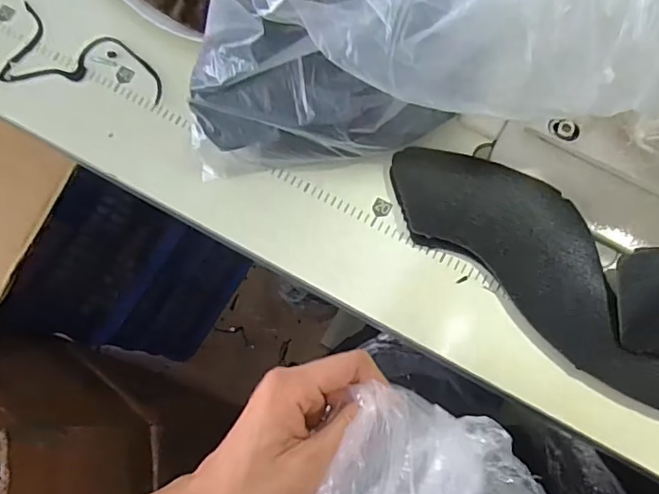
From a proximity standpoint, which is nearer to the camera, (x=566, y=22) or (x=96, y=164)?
(x=566, y=22)

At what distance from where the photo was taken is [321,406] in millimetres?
299

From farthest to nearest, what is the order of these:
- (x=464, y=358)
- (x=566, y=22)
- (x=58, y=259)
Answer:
(x=58, y=259), (x=464, y=358), (x=566, y=22)

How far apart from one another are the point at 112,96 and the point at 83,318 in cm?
48.2

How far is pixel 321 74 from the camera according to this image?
1.049ft

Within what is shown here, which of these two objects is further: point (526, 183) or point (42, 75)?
point (42, 75)

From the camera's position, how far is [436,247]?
342mm

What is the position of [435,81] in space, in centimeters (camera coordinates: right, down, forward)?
(5.6, -8.2, 28.9)

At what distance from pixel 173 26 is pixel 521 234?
267 mm

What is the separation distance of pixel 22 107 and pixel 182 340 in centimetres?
69.5

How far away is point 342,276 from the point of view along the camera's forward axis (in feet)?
1.14

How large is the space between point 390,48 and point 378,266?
0.13 meters

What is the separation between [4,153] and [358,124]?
426 mm

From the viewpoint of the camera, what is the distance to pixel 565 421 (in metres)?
0.30

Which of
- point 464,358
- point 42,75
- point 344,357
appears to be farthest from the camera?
point 42,75

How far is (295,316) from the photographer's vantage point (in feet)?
3.61

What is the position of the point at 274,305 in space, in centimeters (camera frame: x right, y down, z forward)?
(-10.4, 12.4, 110.9)

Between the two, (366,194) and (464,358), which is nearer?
(464,358)

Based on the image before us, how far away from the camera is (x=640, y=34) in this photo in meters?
0.23

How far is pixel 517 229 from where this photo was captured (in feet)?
1.09

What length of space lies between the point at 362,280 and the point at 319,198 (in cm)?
6.2

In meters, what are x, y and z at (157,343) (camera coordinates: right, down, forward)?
(-0.297, 0.177, 0.992)

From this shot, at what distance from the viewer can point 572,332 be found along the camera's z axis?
12.13 inches
